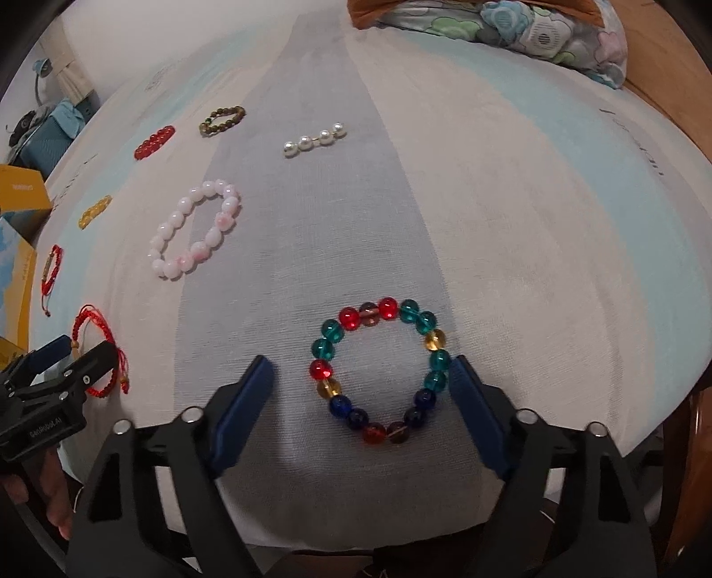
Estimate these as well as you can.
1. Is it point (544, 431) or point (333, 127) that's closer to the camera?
point (544, 431)
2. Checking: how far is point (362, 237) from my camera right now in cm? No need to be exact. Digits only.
14
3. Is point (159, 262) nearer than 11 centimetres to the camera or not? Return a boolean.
False
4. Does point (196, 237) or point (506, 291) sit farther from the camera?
point (196, 237)
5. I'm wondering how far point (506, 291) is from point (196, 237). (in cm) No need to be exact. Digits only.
19
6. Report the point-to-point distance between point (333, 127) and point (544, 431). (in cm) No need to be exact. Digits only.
22
